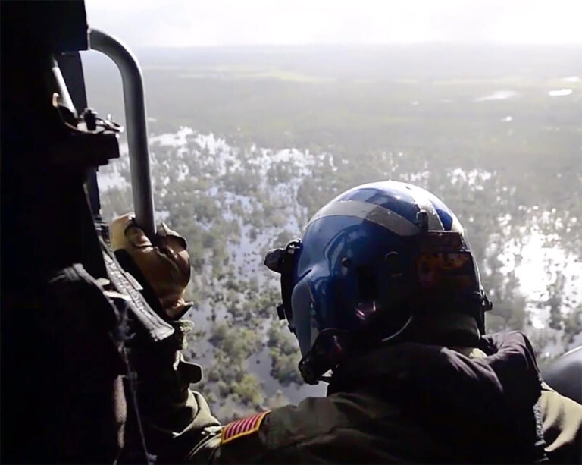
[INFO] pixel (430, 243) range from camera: 4.4 feet
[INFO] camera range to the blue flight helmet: 4.4 feet
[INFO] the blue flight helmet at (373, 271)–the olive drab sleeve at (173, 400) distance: 1.1 feet
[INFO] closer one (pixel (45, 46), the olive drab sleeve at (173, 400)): Pixel (45, 46)
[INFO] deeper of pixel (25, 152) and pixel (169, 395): Pixel (169, 395)
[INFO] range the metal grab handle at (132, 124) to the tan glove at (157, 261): 0.6 feet
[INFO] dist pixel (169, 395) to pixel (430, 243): 1.3 feet
